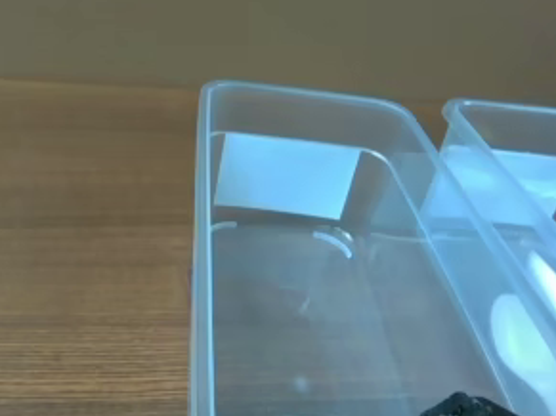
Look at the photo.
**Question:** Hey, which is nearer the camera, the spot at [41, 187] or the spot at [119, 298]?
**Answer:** the spot at [119, 298]

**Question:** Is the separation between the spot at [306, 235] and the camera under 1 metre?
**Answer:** yes

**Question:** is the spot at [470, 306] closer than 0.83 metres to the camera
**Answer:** yes

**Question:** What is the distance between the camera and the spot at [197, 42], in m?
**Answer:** 0.595 metres

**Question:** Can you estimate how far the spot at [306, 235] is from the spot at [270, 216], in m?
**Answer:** 0.028 metres

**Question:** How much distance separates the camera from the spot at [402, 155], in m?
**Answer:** 0.410 metres

